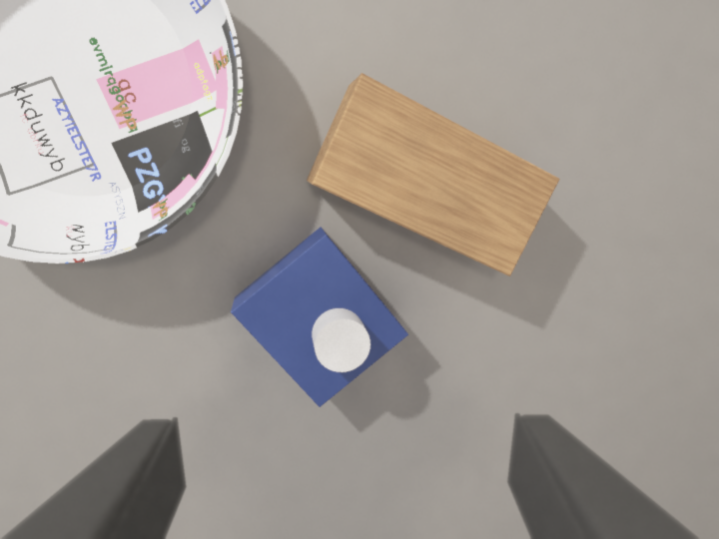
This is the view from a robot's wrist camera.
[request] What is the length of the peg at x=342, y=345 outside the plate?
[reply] Approximately 1.8 cm
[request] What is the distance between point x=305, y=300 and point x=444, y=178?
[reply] Approximately 8.9 cm
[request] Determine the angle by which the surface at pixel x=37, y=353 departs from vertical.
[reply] Approximately 90°
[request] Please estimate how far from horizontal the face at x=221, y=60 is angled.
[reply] Approximately 53°
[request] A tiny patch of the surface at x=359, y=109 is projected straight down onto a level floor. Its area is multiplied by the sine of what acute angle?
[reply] Approximately 90°
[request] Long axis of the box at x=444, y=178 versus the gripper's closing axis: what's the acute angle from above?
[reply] Approximately 25°
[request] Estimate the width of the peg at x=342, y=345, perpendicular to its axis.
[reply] Approximately 2.6 cm
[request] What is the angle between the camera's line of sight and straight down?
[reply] Approximately 15°
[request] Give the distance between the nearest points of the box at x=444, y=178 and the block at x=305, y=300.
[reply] Approximately 1.9 cm
